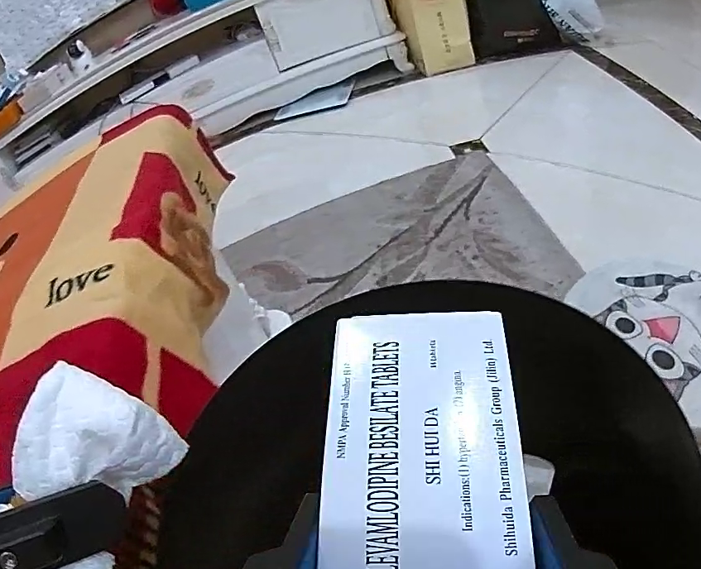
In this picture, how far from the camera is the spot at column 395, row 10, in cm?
157.4 centimetres
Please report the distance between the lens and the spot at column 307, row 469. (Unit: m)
0.249 metres
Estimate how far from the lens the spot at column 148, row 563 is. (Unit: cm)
18.9 centimetres
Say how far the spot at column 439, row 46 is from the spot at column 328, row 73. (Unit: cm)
38.1 centimetres
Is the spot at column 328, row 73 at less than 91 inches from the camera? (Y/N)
Y
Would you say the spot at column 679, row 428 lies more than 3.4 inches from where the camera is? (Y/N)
Y
